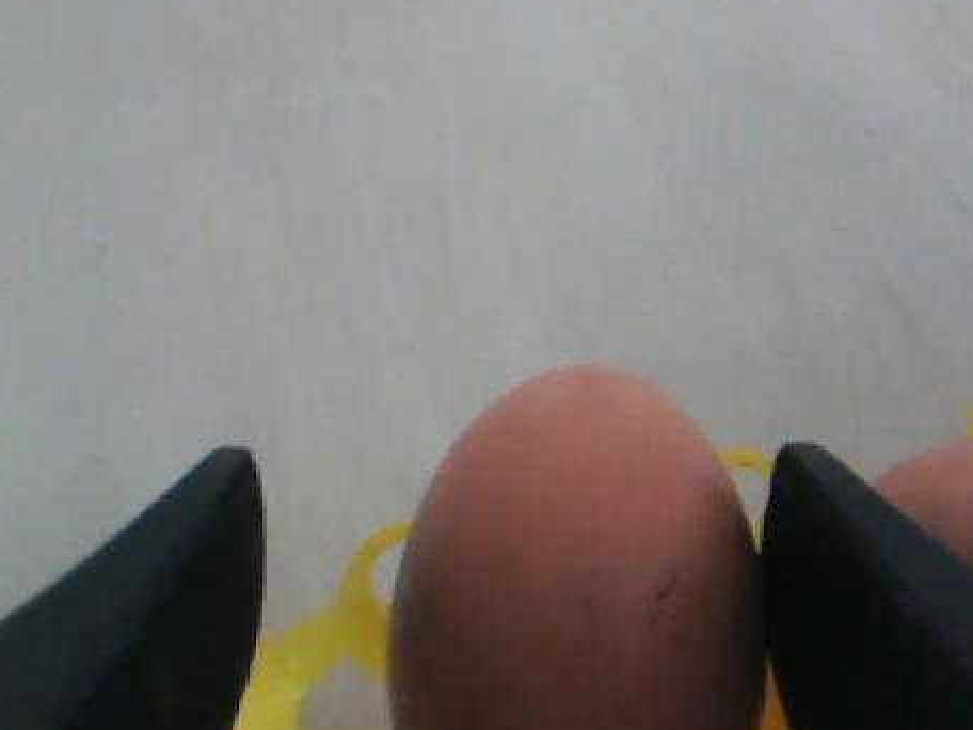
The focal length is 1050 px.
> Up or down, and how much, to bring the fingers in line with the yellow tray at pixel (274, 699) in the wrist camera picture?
3.5 cm down.
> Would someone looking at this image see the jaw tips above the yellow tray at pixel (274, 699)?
Yes.
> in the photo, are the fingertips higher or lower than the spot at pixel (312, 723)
Higher.
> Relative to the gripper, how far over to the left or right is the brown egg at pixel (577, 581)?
0.6 cm right.
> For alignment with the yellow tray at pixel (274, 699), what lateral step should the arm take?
3.2 cm left.
